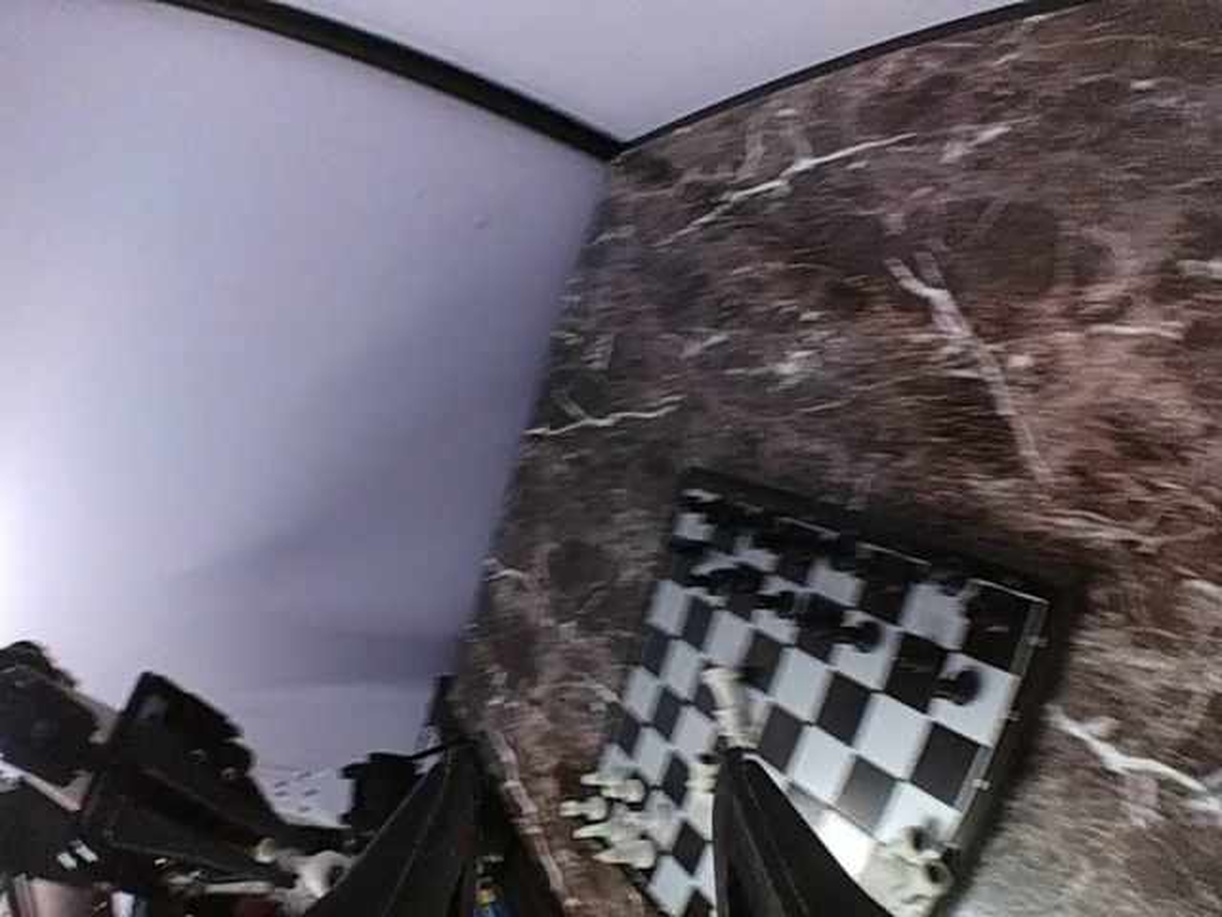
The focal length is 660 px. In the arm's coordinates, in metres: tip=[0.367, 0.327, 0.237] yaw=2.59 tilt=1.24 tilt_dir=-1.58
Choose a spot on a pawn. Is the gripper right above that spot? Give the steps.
Pawn: pixel (957, 688)
Where the gripper would land: (1061, 731)
Error right in the picture: about -0.037 m
Error up in the picture: about 0.028 m
Picture right, in the arm's axes = (cos(yaw), sin(yaw)) = (cos(2.59), sin(2.59)) = (-0.852, 0.524)
Picture up, in the arm's axes = (-sin(yaw), cos(yaw)) = (-0.524, -0.852)
Move = error right * picture right + error up * picture up = -0.037 * (-0.852, 0.524) + 0.028 * (-0.524, -0.852) = (0.017, -0.043) m
Target = tip + move = (0.367, 0.327) + (0.017, -0.043) = (0.384, 0.284) m
Distance to move = sqrt(0.017^2 + (-0.043)^2) = 0.046 m
Lined up (within 0.02 m)? 0.046 >= 0.02, so no
